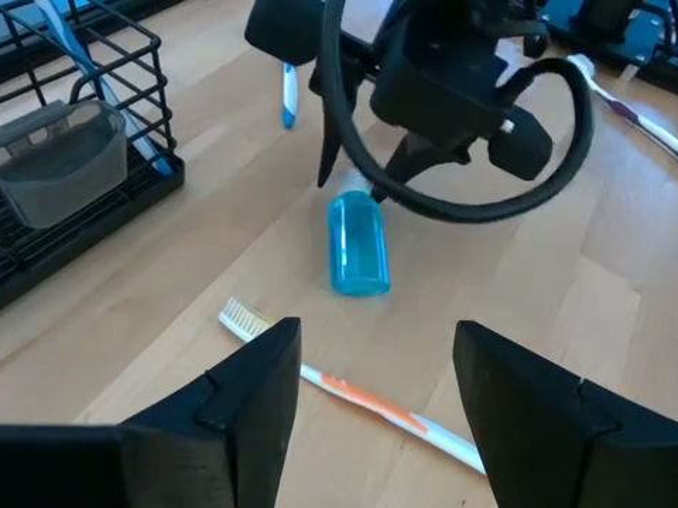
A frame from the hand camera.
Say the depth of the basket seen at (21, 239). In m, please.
around 0.231 meters

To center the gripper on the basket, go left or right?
left

